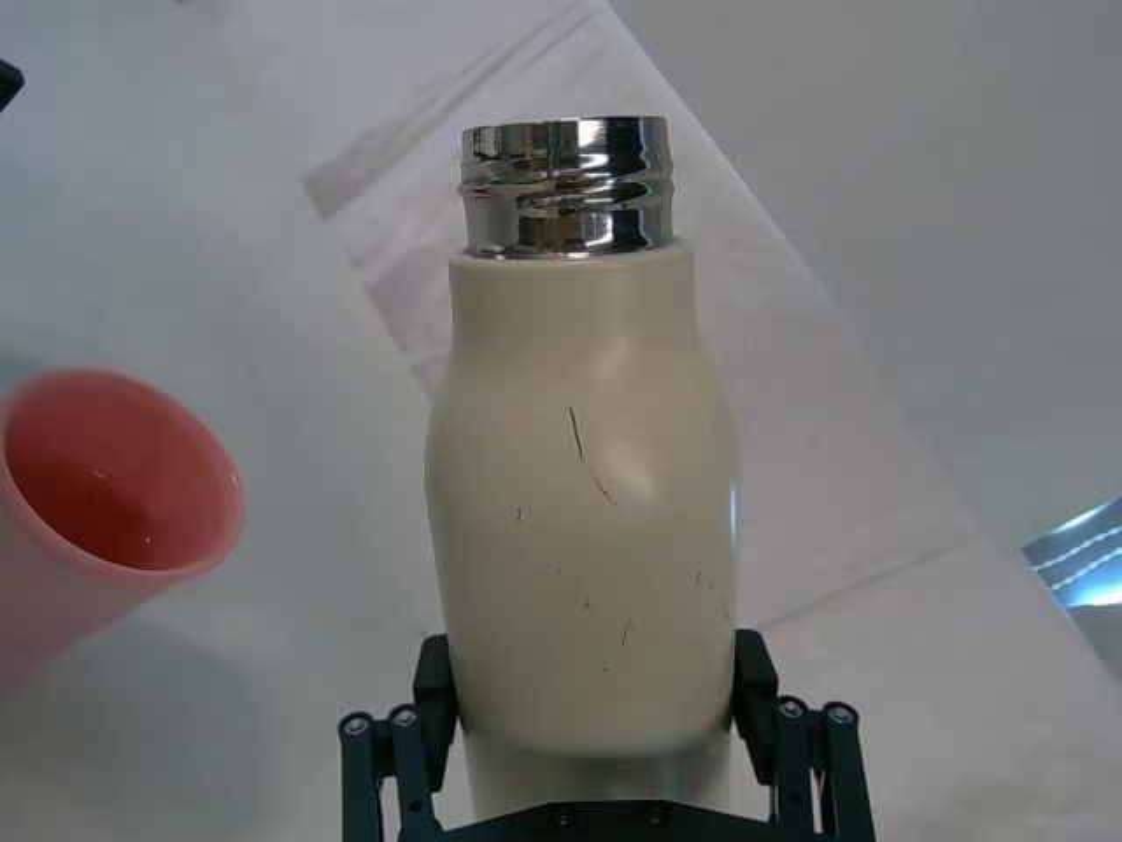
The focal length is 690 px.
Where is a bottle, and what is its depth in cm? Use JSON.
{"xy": [582, 460], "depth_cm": 12.2}
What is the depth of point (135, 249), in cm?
37.7
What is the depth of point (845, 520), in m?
0.518
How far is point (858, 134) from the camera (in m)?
0.734
